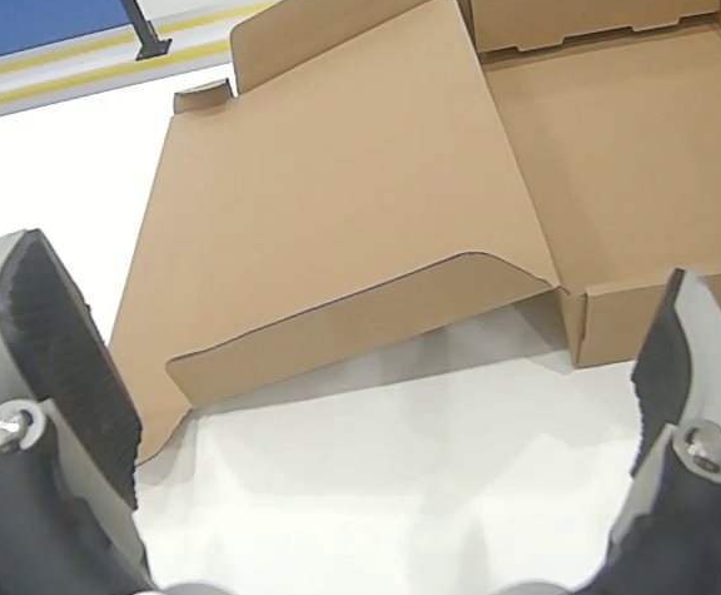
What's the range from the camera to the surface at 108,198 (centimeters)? 48.6 centimeters
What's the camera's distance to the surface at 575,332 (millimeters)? 289 millimeters
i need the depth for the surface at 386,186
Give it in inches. 14.2 inches
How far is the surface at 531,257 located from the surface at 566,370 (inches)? 2.8 inches
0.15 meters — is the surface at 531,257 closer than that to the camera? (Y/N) N
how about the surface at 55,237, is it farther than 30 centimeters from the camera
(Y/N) Y
